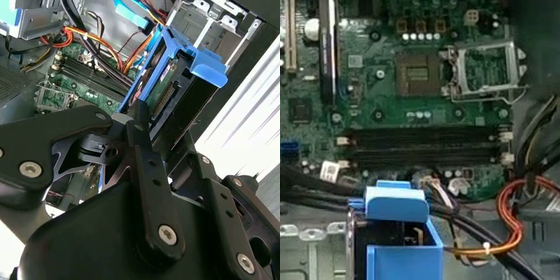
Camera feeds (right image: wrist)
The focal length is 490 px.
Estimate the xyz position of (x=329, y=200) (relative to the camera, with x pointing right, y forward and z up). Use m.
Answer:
(-0.069, 0.362, -0.046)

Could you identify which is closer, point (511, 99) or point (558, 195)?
point (558, 195)

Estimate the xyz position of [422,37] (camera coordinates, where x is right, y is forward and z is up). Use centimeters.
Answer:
(0.1, 46.1, 9.5)

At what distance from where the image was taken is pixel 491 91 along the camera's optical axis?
0.455 m

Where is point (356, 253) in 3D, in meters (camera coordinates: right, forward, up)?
(-0.017, 0.129, -0.031)

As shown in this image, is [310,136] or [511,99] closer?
[310,136]

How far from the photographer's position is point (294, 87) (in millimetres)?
438

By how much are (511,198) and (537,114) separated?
0.092 meters

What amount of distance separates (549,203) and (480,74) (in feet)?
0.446

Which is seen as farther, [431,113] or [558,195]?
[431,113]

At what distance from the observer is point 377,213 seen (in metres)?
0.127

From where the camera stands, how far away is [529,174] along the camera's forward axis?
43.3 centimetres

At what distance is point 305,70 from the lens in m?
0.441

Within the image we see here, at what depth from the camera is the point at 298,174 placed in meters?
0.364

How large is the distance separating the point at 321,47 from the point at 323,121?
8.4cm

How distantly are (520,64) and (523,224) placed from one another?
0.473 feet

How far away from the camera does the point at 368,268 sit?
0.396 ft

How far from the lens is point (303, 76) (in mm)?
440

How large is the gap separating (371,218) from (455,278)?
14.00 inches

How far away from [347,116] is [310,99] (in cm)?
3.8

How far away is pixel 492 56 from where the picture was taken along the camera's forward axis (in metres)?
0.478
